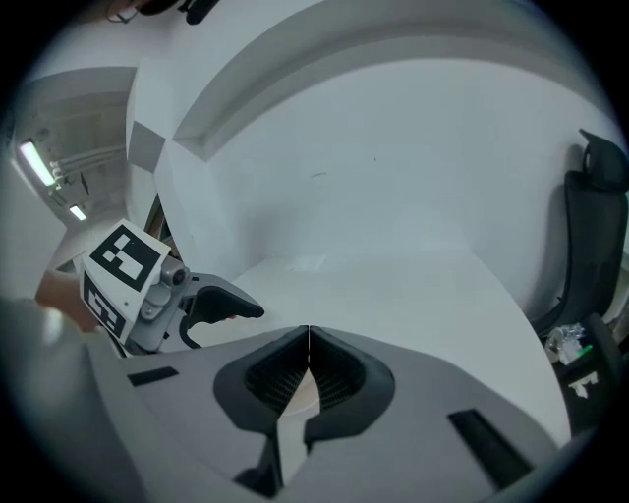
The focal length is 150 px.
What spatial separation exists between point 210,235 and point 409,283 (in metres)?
0.813

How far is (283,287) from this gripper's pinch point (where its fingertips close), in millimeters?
323

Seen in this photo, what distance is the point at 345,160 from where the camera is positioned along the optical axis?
14.76 inches

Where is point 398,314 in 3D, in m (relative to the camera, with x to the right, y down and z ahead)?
(0.152, 0.112, 0.233)

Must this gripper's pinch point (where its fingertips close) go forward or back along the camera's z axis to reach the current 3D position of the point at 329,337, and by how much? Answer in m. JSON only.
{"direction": "back", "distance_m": 0.020}

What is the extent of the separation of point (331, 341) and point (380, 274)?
314 mm

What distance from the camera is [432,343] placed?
163mm

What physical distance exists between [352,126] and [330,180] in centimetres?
16.5

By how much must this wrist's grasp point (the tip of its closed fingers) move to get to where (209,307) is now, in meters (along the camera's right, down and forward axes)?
(-0.135, 0.022, 0.066)

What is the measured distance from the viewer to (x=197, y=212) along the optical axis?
22.86 inches

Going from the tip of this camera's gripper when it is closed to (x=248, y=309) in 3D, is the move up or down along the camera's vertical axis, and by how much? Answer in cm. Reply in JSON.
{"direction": "down", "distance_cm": 2.8}

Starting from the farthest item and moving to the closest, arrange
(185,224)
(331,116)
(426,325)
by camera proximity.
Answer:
(185,224) → (331,116) → (426,325)

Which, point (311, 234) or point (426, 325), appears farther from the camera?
point (311, 234)

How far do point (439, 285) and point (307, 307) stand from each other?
0.967 feet

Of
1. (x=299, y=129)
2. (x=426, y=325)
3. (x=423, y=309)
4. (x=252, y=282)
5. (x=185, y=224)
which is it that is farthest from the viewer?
(x=185, y=224)

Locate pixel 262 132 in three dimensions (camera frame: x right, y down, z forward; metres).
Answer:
(-0.177, -0.422, 0.422)

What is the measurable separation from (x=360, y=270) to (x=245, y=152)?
59.7cm

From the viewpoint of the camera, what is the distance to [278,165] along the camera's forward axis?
0.460m

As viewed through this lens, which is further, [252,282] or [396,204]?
[252,282]

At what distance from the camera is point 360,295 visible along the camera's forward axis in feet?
1.011

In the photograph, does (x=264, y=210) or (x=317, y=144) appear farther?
(x=264, y=210)

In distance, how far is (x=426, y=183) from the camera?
1.026 feet

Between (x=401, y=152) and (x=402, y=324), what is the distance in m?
0.397

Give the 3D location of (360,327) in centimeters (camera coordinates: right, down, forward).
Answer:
(8.1, 13.0, 23.4)

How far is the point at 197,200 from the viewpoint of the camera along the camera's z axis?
1.895ft

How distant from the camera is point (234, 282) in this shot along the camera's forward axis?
51.8 centimetres

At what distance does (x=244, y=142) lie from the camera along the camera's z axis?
467 millimetres
